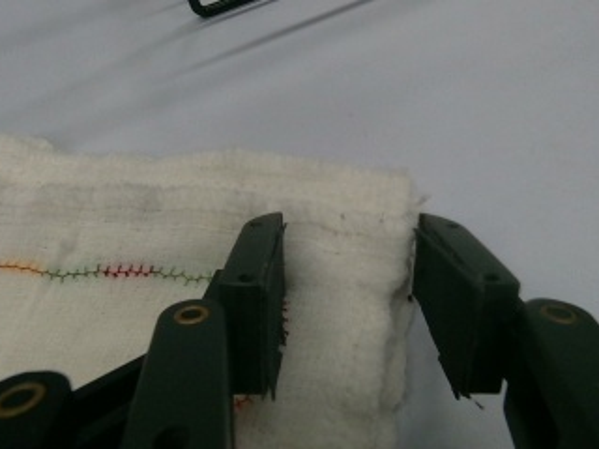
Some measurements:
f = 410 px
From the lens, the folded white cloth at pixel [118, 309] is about 100 mm away.
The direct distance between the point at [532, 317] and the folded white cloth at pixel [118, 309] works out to 90 mm.
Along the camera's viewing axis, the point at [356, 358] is 87 mm out.
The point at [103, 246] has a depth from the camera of 107 mm.
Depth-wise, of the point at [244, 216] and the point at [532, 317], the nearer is the point at [532, 317].
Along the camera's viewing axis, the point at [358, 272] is 96 mm out.
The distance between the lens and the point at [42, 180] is 117 mm.
